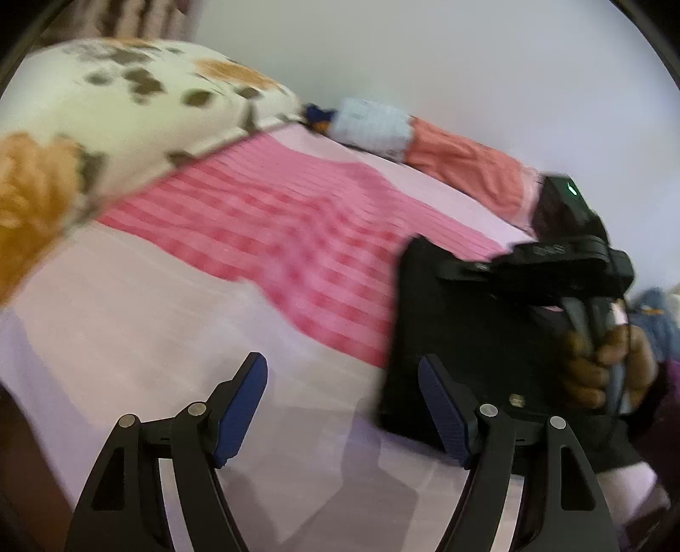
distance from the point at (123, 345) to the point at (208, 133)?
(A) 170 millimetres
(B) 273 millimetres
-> B
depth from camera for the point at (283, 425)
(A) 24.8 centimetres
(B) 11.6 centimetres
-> B
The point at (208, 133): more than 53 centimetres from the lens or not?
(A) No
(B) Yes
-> A
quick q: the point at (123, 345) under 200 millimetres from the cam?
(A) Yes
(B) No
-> A
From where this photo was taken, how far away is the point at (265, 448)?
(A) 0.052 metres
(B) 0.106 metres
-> B
